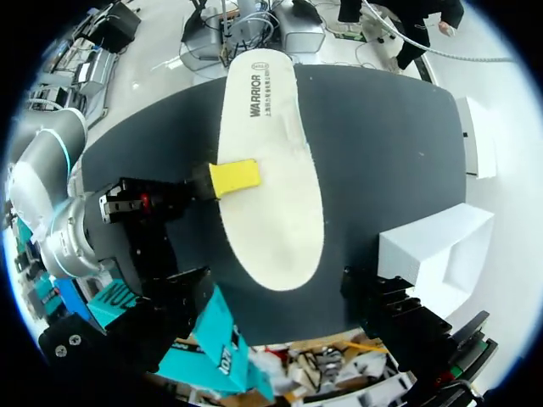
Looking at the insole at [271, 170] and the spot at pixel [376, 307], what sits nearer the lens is the spot at pixel [376, 307].
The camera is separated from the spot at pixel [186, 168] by 31 centimetres.
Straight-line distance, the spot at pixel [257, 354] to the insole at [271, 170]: 163 centimetres.
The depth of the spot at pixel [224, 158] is 14 centimetres.
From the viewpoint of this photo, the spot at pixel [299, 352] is 127 centimetres away.
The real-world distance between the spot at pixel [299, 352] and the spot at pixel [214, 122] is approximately 182 centimetres.
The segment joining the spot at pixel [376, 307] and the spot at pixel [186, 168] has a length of 35 centimetres.
